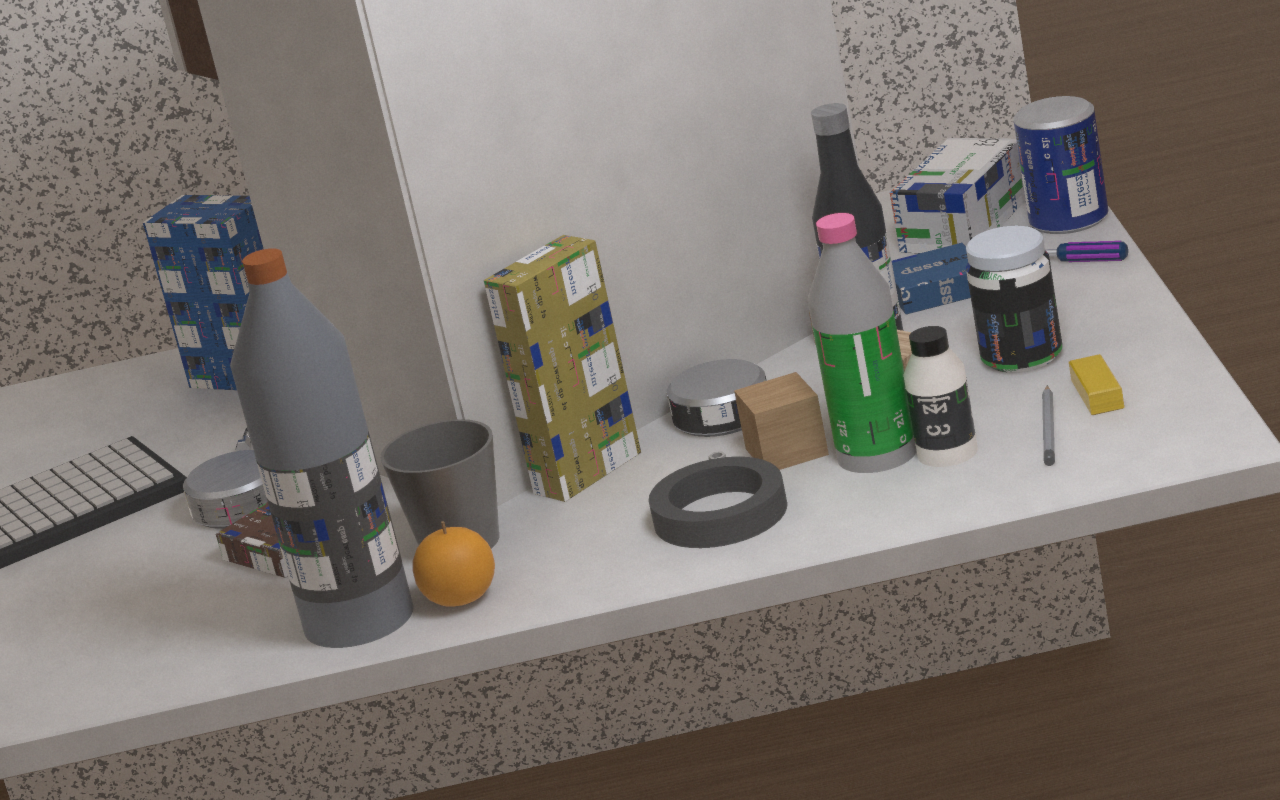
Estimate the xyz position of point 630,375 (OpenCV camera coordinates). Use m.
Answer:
(-0.008, -0.021, 2.565)

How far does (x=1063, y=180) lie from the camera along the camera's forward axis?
2759 millimetres

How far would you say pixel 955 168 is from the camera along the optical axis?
2.817 metres

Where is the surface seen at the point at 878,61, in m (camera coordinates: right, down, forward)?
(0.249, -0.353, 3.159)

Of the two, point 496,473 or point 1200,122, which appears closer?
point 496,473

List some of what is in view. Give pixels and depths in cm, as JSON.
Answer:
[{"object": "screwdriver", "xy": [1090, 251], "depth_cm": 270.8}, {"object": "box", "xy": [563, 366], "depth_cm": 245.6}]

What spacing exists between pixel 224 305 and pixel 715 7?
565 mm

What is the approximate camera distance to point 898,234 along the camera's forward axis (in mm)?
2812

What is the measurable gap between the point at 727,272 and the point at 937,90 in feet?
2.134

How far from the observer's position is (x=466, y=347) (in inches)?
96.28

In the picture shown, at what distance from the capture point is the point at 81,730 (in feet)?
7.536

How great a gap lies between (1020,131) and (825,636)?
0.851 m

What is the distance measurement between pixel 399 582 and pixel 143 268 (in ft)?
3.066

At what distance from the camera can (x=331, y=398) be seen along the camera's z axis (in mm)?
2253

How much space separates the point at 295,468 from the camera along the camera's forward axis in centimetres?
226.5

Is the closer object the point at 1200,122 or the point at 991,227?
the point at 991,227

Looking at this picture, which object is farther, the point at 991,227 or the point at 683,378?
the point at 991,227

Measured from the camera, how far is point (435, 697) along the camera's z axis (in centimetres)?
340.5
